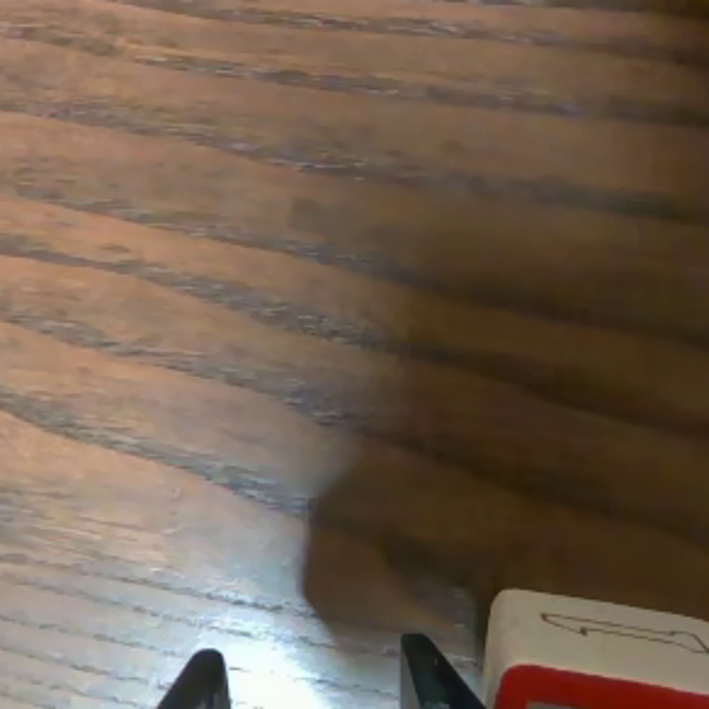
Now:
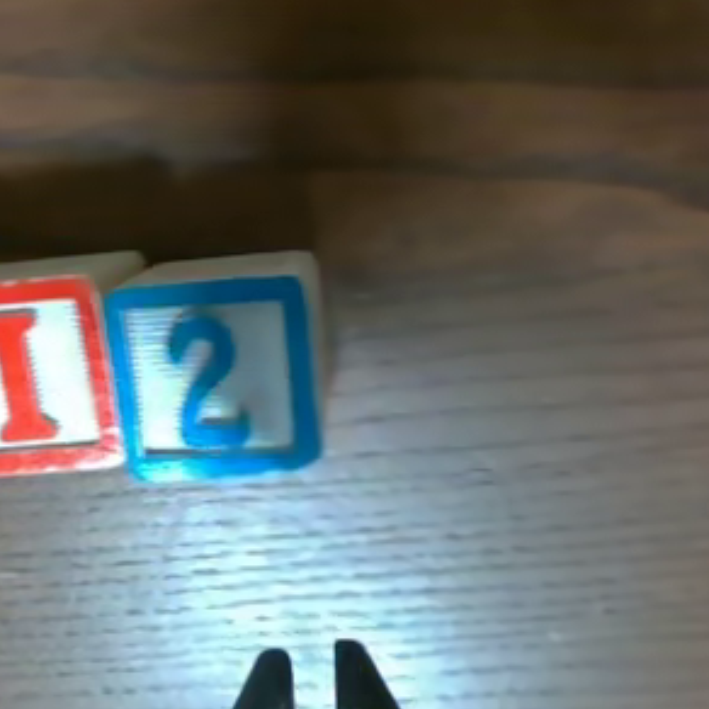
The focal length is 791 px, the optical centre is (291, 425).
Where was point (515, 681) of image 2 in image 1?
out of view
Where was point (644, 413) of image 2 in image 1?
out of view
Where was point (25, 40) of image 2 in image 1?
out of view
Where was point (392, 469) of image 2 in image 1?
out of view
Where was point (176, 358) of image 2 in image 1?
out of view
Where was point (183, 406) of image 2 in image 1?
out of view
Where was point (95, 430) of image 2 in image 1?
out of view
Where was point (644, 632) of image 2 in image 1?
out of view
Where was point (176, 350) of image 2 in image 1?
out of view
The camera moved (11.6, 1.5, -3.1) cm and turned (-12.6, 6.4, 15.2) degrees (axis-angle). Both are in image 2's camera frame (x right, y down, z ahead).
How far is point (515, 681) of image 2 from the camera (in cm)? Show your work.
Match in image 1: out of view, so can't triangulate
Estimated depth ≈ 16.2 cm
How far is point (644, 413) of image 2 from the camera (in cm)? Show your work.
Match in image 1: out of view, so can't triangulate
Estimated depth ≈ 14.3 cm
